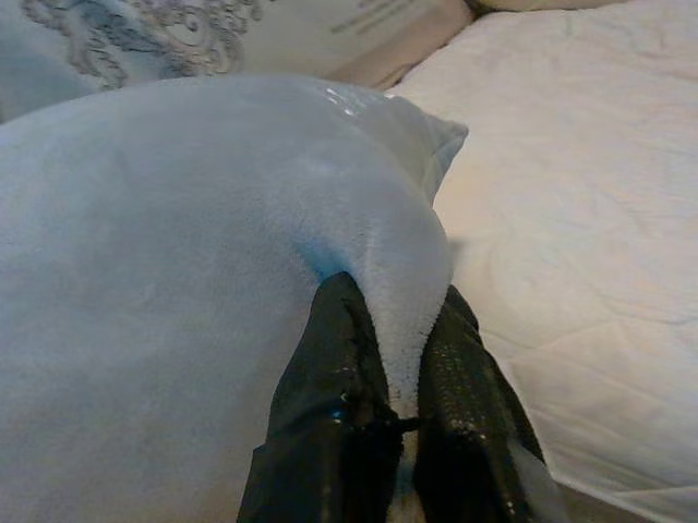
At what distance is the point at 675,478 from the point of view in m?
0.28

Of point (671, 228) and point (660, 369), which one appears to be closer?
point (660, 369)

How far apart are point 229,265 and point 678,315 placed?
1.134 feet

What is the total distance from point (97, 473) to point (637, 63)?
0.91 m

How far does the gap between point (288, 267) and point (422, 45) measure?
3.169 ft

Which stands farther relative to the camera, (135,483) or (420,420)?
(135,483)

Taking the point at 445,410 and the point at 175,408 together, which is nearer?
the point at 445,410

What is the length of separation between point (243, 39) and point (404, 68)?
39.6 centimetres

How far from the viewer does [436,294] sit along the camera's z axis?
0.08m

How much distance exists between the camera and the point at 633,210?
420mm

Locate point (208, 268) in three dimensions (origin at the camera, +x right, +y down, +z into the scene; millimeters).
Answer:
(-36, 3, 115)

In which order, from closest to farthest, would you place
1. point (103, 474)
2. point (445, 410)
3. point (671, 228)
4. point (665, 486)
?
point (445, 410) < point (103, 474) < point (665, 486) < point (671, 228)

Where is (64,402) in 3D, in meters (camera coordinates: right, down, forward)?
(-0.061, 0.031, 0.096)

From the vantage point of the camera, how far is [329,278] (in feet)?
0.28

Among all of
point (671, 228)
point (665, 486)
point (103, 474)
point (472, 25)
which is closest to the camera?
point (103, 474)

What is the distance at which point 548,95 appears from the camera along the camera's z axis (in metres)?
0.68

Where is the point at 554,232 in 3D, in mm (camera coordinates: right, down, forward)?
(193, -24, 410)

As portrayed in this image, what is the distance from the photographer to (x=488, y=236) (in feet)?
1.38

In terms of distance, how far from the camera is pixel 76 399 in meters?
0.10

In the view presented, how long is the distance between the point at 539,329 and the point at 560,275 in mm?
59

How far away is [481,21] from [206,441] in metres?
1.26

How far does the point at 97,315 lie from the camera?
11.0cm

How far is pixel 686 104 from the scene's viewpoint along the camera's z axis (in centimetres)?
58.7
